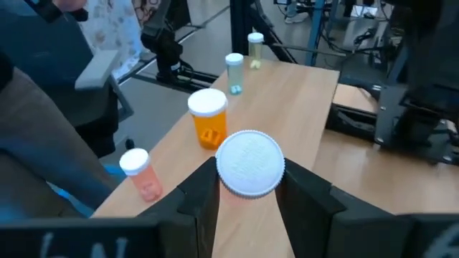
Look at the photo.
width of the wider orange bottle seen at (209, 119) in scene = 0.038 m
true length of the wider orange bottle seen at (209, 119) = 0.076 m
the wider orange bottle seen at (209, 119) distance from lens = 0.265 m
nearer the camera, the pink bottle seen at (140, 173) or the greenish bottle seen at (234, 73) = the pink bottle
